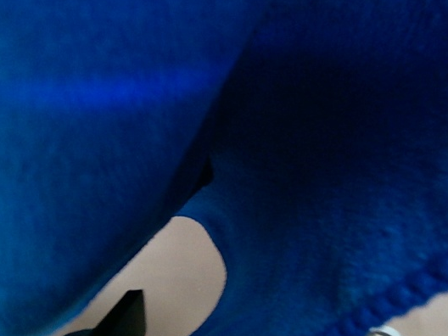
- how far r the fingers from the cloth at column 351, row 97
A: 11 centimetres
B: 6 centimetres
C: 3 centimetres
- A: 11 centimetres
